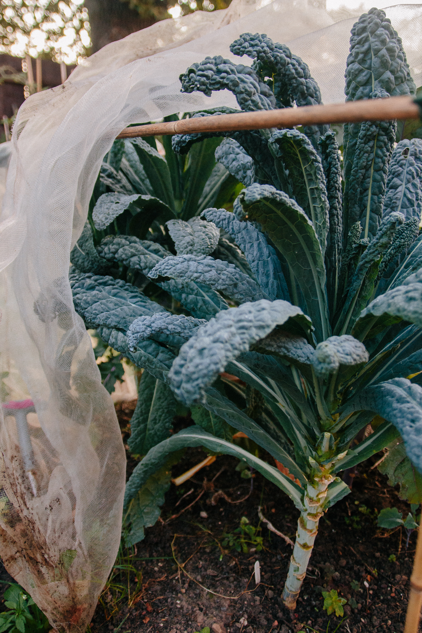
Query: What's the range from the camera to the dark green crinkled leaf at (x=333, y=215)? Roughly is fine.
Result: Approximately 604 mm.
